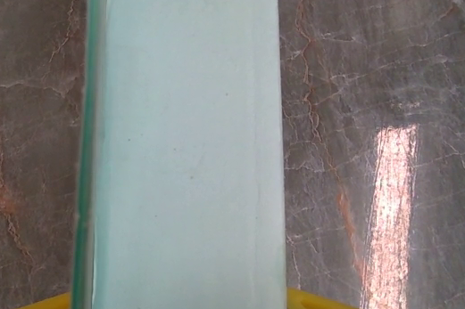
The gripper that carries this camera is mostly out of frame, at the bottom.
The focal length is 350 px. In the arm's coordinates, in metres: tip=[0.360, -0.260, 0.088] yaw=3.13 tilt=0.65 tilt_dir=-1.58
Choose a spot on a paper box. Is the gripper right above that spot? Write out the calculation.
Paper box: pixel (187, 154)
Where the gripper would land: (187, 303)
Gap right in the picture ≈ 0.002 m
Gap up in the picture ≈ 0.034 m
Picture right, in the arm's axes = (cos(yaw), sin(yaw)) = (cos(3.13), sin(3.13)) = (-1.000, 0.012)
Picture up, in the arm's axes = (-sin(yaw), cos(yaw)) = (-0.012, -1.000)
Move = gap right × picture right + gap up × picture up = 0.002 × (-1.000, 0.012) + 0.034 × (-0.012, -1.000) = (-0.002, -0.034) m
New position = tip + move = (0.360, -0.260) + (-0.002, -0.034) = (0.358, -0.294) m
Length of the move = √((-0.002)² + (-0.034)²) = 0.034 m
Lined up (within 0.02 m)? 0.034 ≥ 0.02, so no
